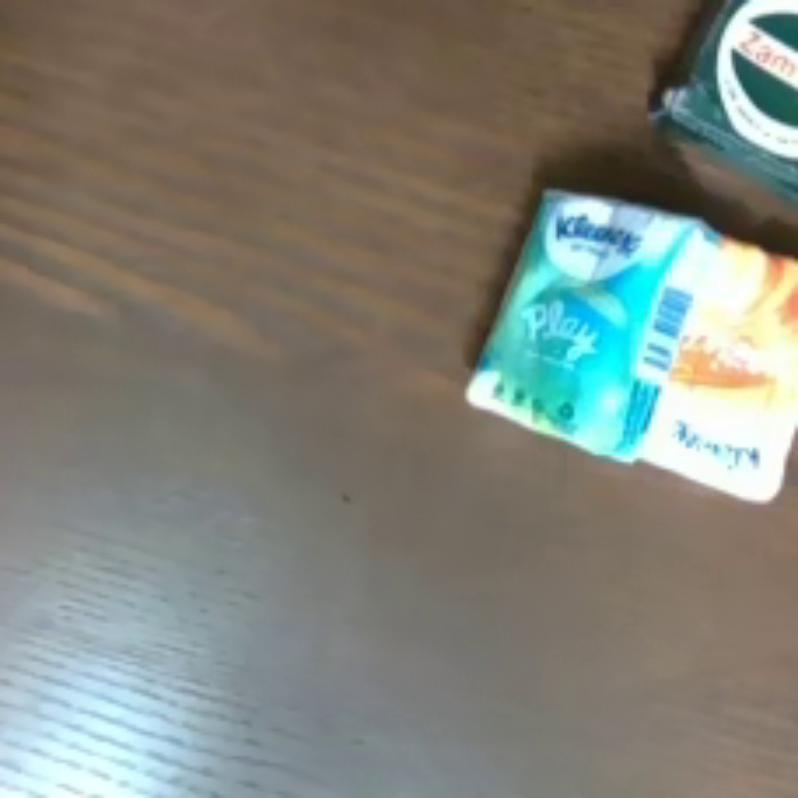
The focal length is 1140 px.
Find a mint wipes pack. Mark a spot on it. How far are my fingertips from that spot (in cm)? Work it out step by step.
Where the fingertips would meet: at (250, 705), depth ≈ 9.5 cm
Mint wipes pack: at (582, 348), depth ≈ 34.0 cm
Forward = object depth - fingertip depth = 34.0 - 9.5 = 24.5 cm
Right of the fingertips ≈ 9.7 cm
Down from the fingertips ≈ -2.0 cm
Distance = √(forward² + right² + down²) = √(24.5² + 9.7² + (-2.0)²) = 26.4 cm
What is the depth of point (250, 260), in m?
0.38
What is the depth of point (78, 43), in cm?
38.7
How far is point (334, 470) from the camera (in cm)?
38.0
